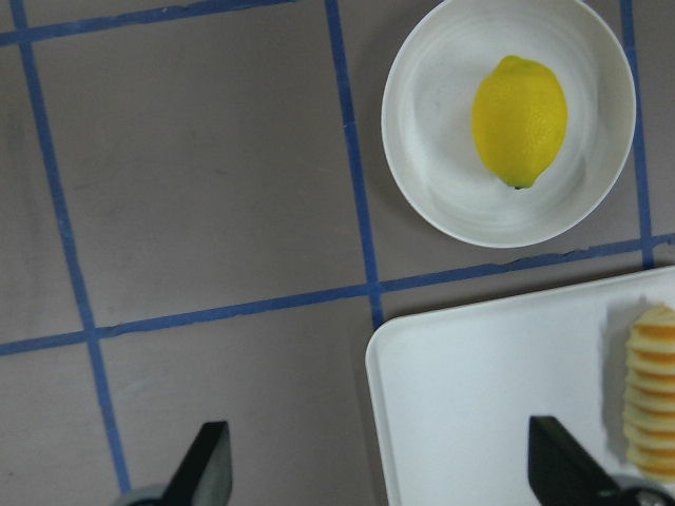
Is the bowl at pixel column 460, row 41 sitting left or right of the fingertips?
Right, judging by the image.
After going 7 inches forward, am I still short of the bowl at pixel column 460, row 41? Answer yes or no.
yes
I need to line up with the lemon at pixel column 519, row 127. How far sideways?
About 11.2 centimeters right.
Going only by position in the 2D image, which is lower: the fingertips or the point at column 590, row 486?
The point at column 590, row 486 is lower in the 2D image.
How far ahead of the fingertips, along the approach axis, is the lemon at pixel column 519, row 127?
About 18.9 centimeters along the axis.
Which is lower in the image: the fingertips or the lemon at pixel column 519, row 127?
In the image, the fingertips appear lower than the lemon at pixel column 519, row 127.
